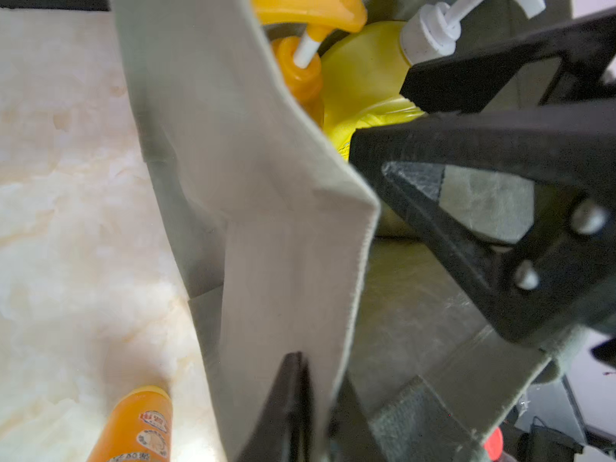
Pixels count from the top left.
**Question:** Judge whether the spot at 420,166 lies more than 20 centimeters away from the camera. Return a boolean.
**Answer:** false

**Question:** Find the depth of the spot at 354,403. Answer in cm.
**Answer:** 6.9

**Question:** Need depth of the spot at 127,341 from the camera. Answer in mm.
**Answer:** 263

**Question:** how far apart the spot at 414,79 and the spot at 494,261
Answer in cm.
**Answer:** 9.3

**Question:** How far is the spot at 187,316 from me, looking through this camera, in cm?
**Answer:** 29.0

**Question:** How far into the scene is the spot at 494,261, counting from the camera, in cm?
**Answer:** 8.7

